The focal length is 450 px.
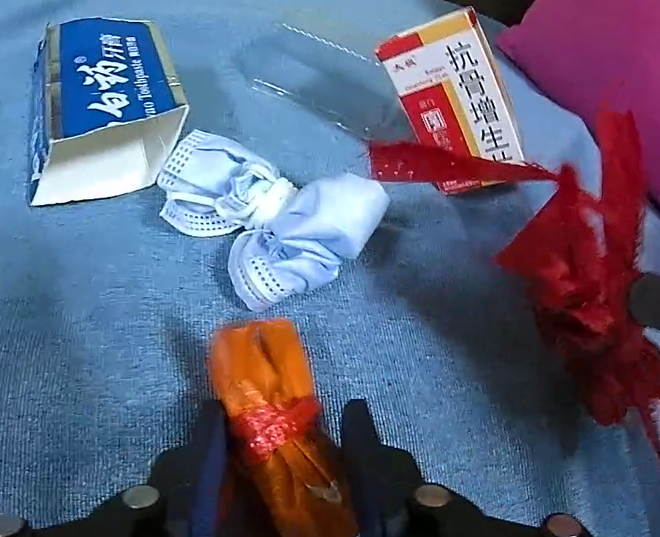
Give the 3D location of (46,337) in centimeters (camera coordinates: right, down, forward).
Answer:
(-8.9, 2.1, 11.9)

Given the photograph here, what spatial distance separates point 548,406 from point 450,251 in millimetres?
81

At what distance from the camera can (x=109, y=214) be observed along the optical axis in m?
0.156

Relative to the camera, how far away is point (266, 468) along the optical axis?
0.333ft

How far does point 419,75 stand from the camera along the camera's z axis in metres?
0.186

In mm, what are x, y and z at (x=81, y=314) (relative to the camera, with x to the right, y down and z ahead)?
(-80, 14, 129)

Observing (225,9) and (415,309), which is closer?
(415,309)

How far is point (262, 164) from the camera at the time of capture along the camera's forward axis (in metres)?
0.161

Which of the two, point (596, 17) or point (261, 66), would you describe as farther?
point (596, 17)

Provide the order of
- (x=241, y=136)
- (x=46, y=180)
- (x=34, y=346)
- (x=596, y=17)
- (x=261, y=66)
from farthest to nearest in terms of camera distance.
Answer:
(x=596, y=17)
(x=261, y=66)
(x=241, y=136)
(x=46, y=180)
(x=34, y=346)

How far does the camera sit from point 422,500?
0.075m

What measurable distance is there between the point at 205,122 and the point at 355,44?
0.557ft

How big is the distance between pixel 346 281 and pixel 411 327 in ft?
0.100

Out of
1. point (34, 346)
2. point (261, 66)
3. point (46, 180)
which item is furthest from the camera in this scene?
point (261, 66)

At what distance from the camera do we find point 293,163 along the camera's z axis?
20.2 centimetres

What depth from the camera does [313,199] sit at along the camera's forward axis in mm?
147

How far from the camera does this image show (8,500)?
87 mm

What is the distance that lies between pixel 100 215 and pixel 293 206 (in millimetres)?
75

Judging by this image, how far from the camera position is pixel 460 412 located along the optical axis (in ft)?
0.501

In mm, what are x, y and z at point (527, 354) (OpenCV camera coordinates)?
(87, 36, 181)

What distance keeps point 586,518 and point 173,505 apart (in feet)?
0.544

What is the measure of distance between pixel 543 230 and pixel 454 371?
62mm
